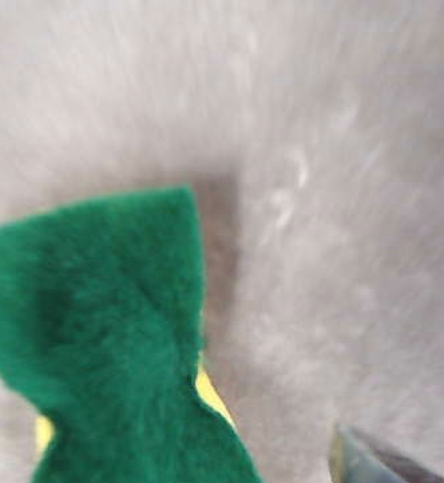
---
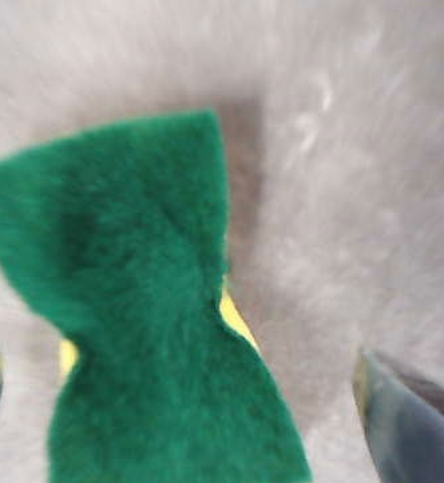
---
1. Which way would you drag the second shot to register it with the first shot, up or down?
down
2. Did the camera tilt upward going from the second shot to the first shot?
yes
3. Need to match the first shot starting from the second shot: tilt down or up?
up
